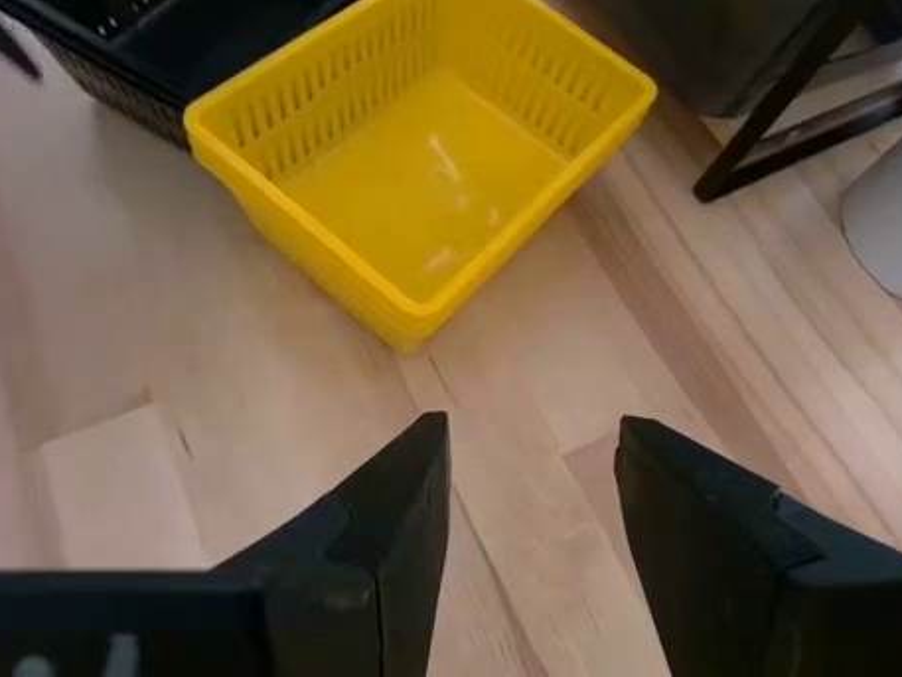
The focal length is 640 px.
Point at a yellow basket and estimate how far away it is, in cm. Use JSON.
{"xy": [427, 154], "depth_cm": 31.5}
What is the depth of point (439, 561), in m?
0.091
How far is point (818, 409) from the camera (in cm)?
29.7
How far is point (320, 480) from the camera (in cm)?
24.3
